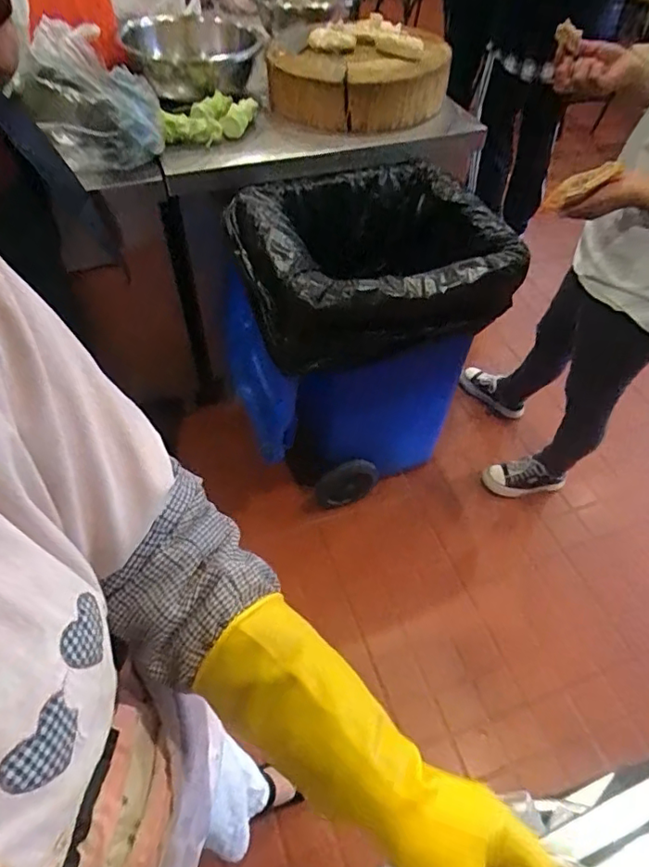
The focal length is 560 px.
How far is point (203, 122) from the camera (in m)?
1.27
